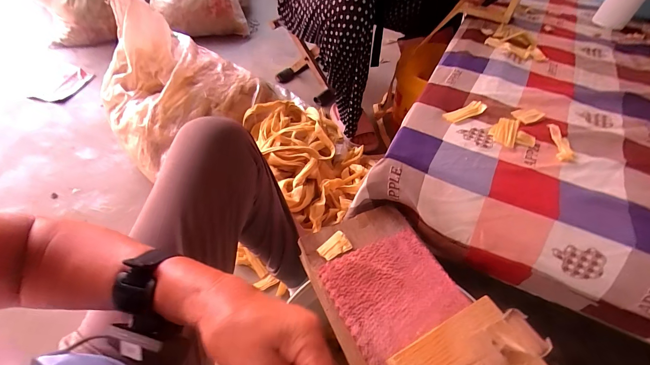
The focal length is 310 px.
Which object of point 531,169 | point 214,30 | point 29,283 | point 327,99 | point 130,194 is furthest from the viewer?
point 214,30

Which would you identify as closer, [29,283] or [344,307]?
[29,283]

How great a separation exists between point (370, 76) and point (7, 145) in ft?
4.859

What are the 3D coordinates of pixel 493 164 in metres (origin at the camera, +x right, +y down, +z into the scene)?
(0.228, -0.024, 0.415)

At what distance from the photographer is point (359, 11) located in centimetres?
72.1

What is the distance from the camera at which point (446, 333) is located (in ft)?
1.109

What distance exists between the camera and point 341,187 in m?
0.779

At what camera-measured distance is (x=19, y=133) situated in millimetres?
1068

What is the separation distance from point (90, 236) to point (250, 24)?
5.764ft

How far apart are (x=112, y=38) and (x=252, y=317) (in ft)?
5.891

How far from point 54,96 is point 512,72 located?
157.6cm

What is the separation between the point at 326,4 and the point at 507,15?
0.459m

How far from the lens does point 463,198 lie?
399 mm

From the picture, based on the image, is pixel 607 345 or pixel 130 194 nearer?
pixel 607 345

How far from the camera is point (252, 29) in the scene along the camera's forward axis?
68.09 inches

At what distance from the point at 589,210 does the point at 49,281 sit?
1.848ft

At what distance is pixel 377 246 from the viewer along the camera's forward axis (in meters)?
0.423

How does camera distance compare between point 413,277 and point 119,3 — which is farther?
point 119,3

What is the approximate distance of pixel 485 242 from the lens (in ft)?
1.330

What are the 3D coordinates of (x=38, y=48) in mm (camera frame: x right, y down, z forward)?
(-1405, -658, 1510)

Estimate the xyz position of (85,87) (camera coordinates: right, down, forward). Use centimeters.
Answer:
(-97.5, -38.5, 125.3)

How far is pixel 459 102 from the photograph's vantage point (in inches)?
20.07

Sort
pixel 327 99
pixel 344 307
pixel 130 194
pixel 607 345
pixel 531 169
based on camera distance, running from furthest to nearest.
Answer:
pixel 327 99
pixel 130 194
pixel 607 345
pixel 531 169
pixel 344 307
